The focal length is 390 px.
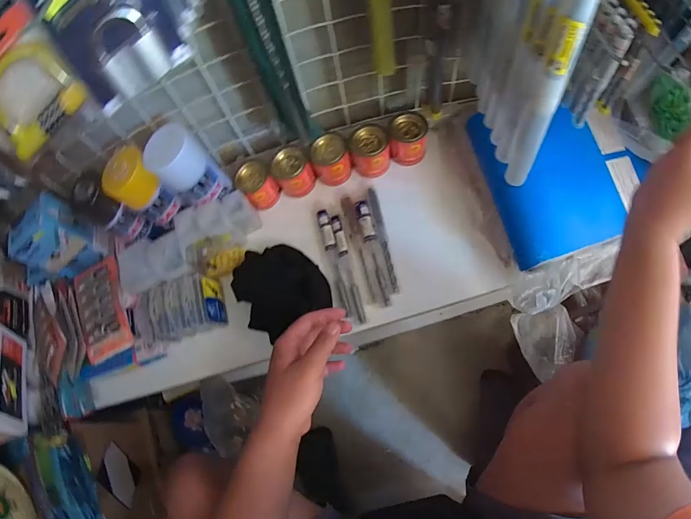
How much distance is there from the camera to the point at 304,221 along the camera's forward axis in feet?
1.841

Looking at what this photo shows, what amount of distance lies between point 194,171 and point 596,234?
0.524 m

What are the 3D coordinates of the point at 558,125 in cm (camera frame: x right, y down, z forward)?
(28.4, -19.7, 45.9)

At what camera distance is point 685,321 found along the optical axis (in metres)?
0.500

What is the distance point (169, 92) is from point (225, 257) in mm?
244

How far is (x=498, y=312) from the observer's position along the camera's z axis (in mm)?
859

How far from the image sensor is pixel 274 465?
347mm

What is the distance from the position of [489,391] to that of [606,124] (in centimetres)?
61.3

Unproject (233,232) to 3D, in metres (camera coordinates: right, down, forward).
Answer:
(-0.161, -0.039, 0.533)

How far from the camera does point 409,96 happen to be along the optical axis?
557 millimetres

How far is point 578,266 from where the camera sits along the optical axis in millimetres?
461

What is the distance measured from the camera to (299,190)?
56.4 centimetres

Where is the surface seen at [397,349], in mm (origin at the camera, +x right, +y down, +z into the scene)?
(114, 200, 846)

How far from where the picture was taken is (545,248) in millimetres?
442

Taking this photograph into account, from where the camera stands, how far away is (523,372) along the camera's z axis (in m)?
0.800
